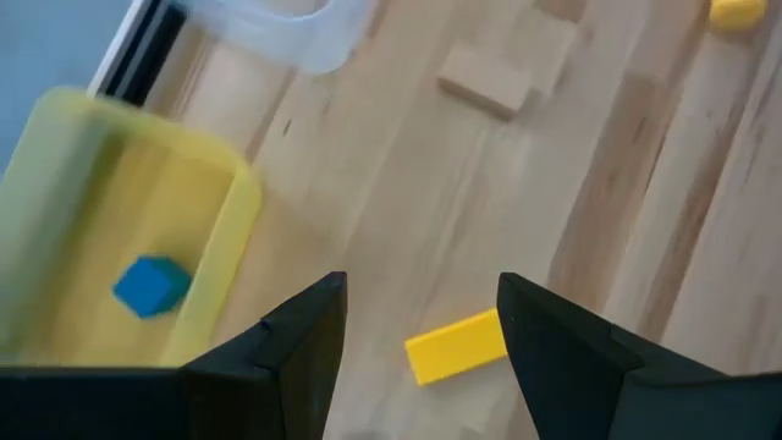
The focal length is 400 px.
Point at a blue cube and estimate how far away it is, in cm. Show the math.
Location: (150, 285)
Edges: (130, 264), (176, 307)
Size in pixels = √((176 − 130)² + (307 − 264)²) = 63 px
True size ≈ 3.9 cm
Depth = focal length × true size / size in pixels = 400 × 3.9 / 63 = 24.8 cm
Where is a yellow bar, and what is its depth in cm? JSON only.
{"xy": [455, 346], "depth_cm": 26.0}
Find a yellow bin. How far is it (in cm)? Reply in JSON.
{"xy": [135, 194], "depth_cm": 28.2}
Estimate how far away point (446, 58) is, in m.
0.29
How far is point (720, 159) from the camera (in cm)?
27.9
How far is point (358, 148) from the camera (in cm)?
28.4
